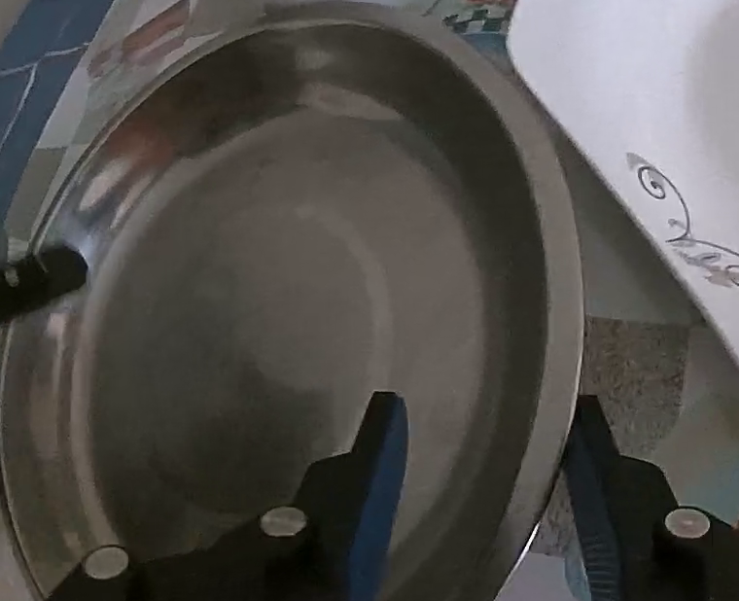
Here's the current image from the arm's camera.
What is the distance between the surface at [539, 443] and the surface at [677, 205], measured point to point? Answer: about 66 mm
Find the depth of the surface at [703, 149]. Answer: about 136 mm
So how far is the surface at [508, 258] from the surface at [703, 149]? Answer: about 61 mm
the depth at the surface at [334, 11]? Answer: about 186 mm
